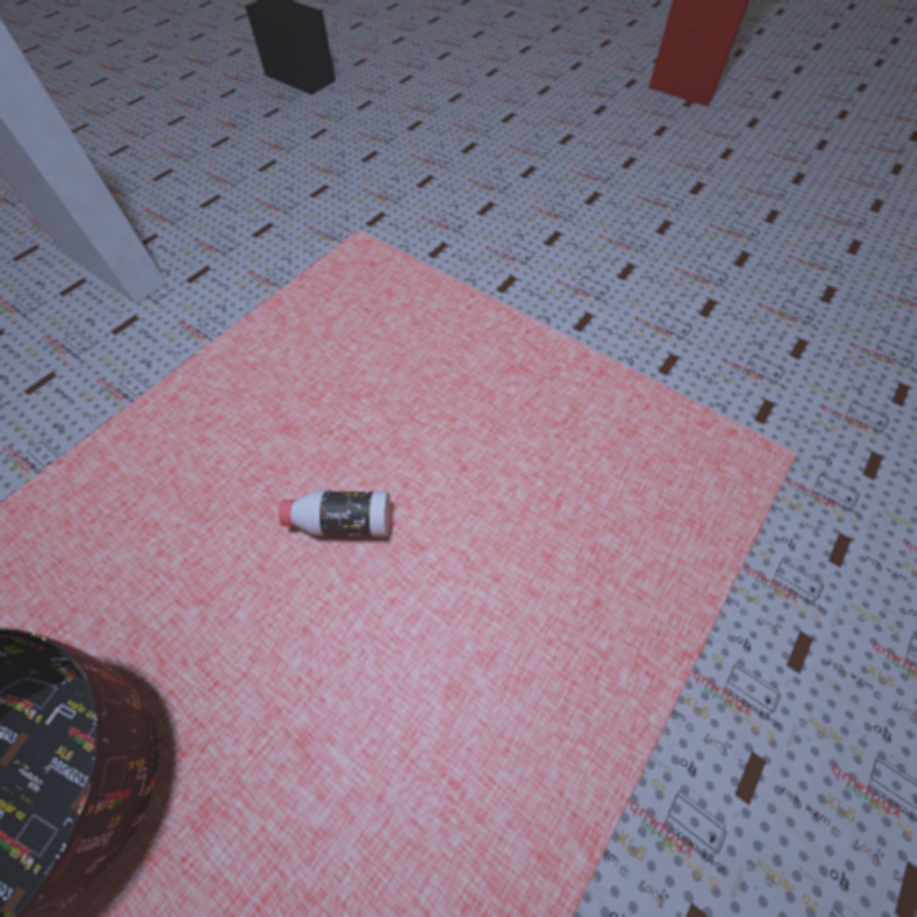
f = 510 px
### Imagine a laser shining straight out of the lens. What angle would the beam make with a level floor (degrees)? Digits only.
60

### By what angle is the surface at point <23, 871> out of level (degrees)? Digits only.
0

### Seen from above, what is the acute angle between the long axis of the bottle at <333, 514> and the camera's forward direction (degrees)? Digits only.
88

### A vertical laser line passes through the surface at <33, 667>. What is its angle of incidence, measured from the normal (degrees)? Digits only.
77

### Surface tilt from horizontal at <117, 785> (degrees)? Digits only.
86

